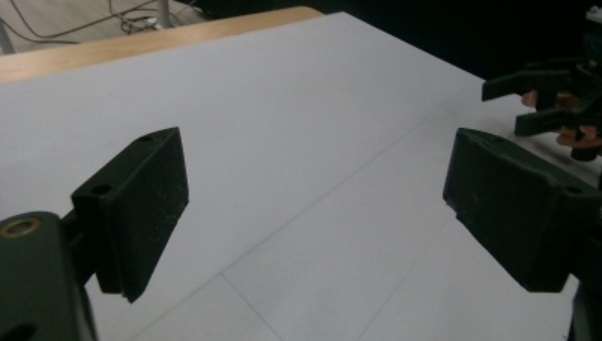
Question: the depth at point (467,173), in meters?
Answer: From the lens, point (467,173) is about 0.091 meters away.

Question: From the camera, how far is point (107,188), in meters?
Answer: The camera sees point (107,188) at a depth of 0.068 meters.

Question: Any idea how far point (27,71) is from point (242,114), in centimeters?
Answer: Going straight from point (27,71) to point (242,114) covers 26.0 centimeters.

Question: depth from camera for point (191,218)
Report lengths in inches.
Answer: From the lens, point (191,218) is about 9.6 inches away.

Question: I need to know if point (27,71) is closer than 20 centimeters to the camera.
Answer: no

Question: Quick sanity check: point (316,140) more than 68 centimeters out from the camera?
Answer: no

